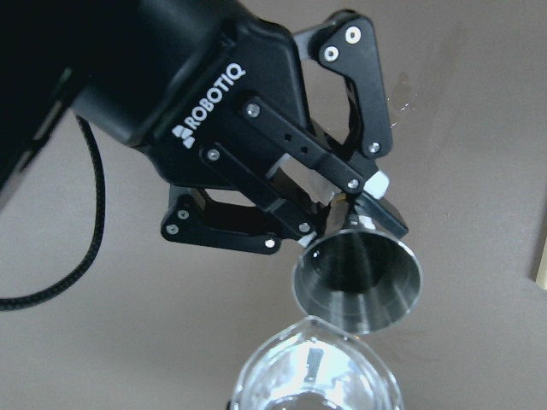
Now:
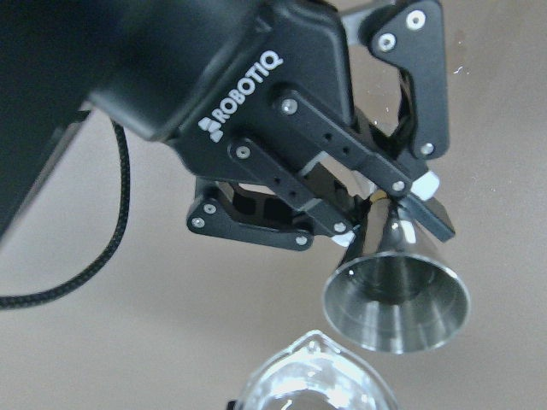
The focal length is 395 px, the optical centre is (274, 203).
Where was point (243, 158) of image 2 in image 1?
[213, 160]
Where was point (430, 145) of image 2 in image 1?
[376, 144]
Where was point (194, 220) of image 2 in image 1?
[168, 227]
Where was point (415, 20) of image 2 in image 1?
[352, 35]
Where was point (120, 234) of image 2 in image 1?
[95, 250]
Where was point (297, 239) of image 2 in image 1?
[266, 242]
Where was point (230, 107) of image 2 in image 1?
[200, 114]
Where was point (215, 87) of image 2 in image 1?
[187, 96]
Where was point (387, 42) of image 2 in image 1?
[331, 53]
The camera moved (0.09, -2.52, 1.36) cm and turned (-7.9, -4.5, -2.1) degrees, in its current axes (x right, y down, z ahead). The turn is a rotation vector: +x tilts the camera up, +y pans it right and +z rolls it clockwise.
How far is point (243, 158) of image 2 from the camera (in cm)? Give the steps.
In image 1: (213, 160)
Lens distortion: small
Without the rotation = (213, 160) rotated by (7.9, 4.5, 2.1) degrees = (246, 103)
Shift in y = 103 − 158 = -55 px
Pixels from centre = 103 − 203 = -100 px
Depth = (focal length × move down − pixels from centre × move ahead) / shift = (395 × (-2.52) − (-100) × 1.36) / (-55) = (-995.4 − (-136)) / (-55) = -859.4 / (-55) = 15.6 cm
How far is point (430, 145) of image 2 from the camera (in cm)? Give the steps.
In image 1: (376, 144)
Lens distortion: small
Without the rotation = (376, 144) rotated by (7.9, 4.5, 2.1) degrees = (417, 89)
Shift in y = 89 − 145 = -56 px
Pixels from centre = 89 − 203 = -114 px
Depth = (focal length × move down − pixels from centre × move ahead) / shift = (395 × (-2.52) − (-114) × 1.36) / (-56) = (-995.4 − (-155.04)) / (-56) = -840.36 / (-56) = 15.0 cm
